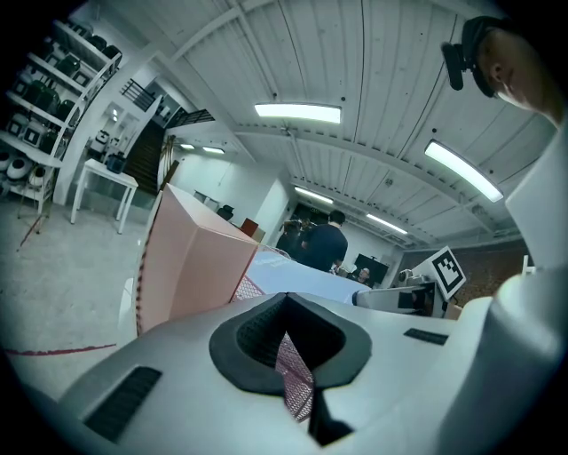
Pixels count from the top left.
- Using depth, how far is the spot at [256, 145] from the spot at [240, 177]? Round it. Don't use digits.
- one hundred six centimetres
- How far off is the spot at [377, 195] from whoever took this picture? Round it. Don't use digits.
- two hundred eighty centimetres
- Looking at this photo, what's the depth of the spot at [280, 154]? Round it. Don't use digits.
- three hundred nineteen centimetres
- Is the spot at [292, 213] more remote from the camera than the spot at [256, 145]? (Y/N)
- Y
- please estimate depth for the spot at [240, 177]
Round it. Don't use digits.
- three hundred seventy-eight centimetres
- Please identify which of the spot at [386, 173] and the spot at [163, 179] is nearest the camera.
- the spot at [386, 173]
